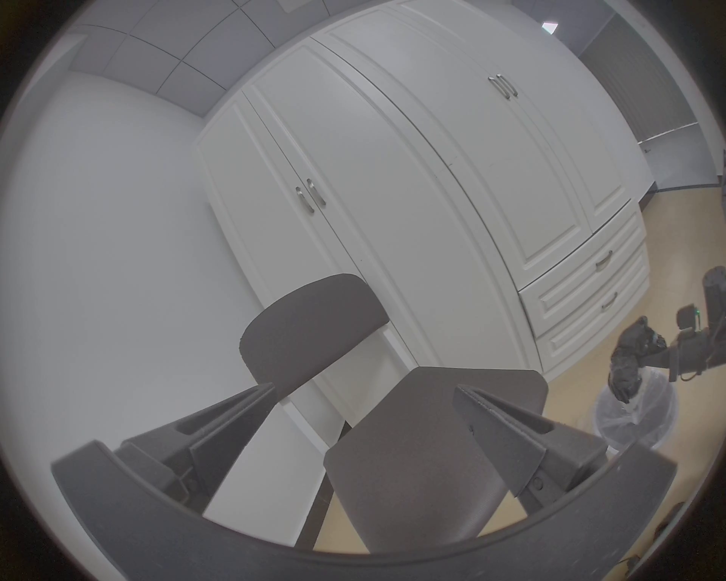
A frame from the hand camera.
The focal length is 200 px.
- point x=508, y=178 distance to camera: 0.46 meters.
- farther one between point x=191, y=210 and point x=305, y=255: Point x=191, y=210.
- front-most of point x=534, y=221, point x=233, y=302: Point x=534, y=221.
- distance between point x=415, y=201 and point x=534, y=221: 0.39 meters.
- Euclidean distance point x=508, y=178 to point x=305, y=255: 0.70 meters.
